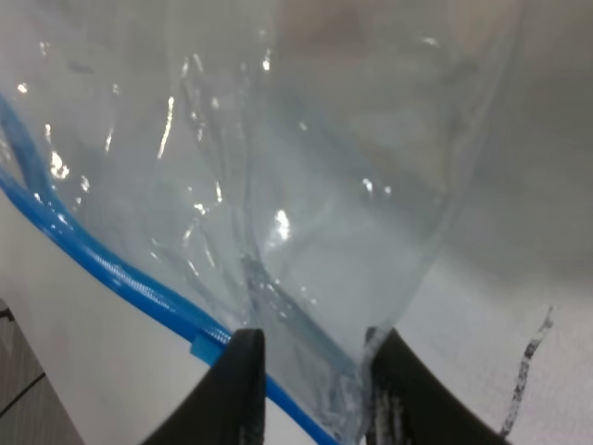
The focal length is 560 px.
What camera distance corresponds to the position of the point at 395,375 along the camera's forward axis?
95 millimetres

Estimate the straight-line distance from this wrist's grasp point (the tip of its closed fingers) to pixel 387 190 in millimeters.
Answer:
48

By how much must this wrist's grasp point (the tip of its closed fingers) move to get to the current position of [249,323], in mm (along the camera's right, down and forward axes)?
(-19, 0, 58)

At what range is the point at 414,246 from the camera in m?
0.135

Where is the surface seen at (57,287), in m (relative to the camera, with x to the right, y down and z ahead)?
(-0.124, 0.032, 0.295)

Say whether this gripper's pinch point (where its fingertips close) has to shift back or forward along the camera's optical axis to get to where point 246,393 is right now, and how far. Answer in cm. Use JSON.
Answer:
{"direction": "back", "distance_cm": 2.9}

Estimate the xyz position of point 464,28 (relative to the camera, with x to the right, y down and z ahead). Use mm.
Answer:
(35, -41, 117)

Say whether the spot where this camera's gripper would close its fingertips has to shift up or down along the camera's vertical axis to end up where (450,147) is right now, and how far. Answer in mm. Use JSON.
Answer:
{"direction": "up", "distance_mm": 48}

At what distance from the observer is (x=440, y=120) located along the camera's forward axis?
0.125 m

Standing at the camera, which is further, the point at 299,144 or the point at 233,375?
the point at 299,144

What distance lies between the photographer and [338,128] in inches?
5.81

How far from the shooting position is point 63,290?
0.952 ft

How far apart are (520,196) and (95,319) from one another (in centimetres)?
21.3

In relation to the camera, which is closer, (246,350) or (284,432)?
(246,350)

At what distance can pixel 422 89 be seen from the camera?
0.127 meters

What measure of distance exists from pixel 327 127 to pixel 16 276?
0.868ft

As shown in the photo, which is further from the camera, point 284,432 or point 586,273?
point 284,432

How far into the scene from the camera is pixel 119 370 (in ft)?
0.831

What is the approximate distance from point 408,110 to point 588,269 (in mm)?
52

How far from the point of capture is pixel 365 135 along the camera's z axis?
0.463 feet

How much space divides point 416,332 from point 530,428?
31 millimetres

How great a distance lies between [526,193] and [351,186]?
0.048 metres

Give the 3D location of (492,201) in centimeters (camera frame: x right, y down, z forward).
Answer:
(4.1, -0.5, 11.7)

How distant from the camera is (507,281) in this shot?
4.56 inches
